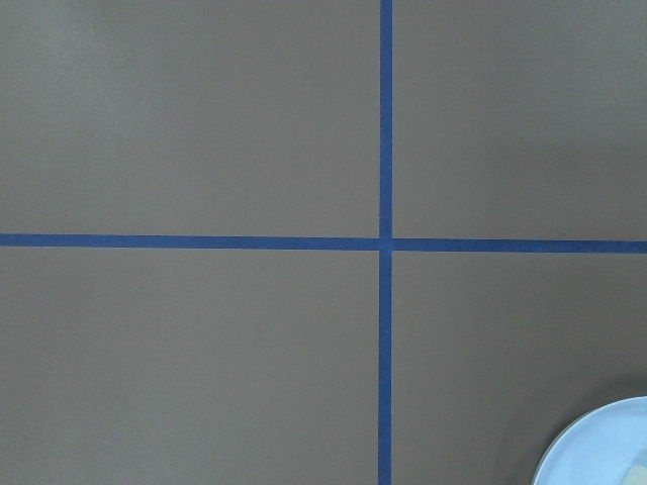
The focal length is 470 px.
What's the distance to the surface at 407,175 from the camera position? Use mm.
Answer:
374 mm
the depth at the surface at 495,378? Use mm.
Answer:
361 mm
What's the range from the camera to the surface at 517,151? Use mm.
Answer:
372 mm
How far from the camera would you say the surface at 134,371 is? Use mm.
Answer:
371 mm
What is the depth value of the surface at 205,263? Use mm.
Answer:
374 mm
I'd like the distance from the camera to the surface at 283,119. Use mm.
Answer:
379 mm
